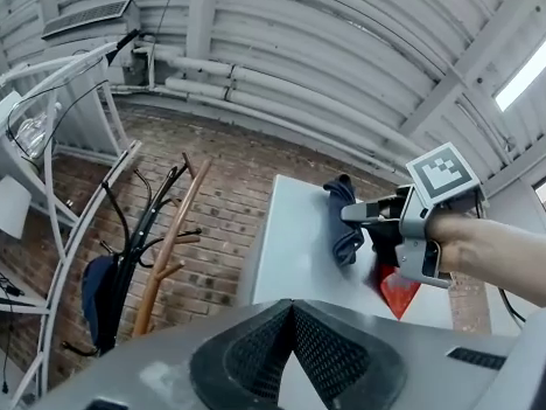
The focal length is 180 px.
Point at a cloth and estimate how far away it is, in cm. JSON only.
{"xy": [345, 236], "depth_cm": 26.2}
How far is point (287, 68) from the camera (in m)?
1.19
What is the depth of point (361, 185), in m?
1.44
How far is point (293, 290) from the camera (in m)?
0.24
